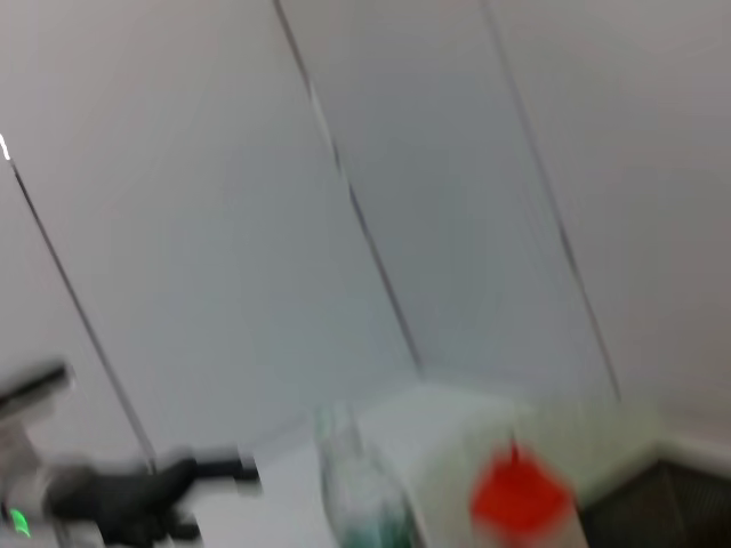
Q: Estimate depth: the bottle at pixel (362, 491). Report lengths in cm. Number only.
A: 47.2
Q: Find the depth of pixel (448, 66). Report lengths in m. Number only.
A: 0.720
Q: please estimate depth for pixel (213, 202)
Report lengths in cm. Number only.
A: 92.9
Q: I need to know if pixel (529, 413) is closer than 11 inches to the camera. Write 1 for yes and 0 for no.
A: 0
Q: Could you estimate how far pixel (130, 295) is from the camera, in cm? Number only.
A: 88.5
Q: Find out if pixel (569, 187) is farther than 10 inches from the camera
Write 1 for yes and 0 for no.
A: 1
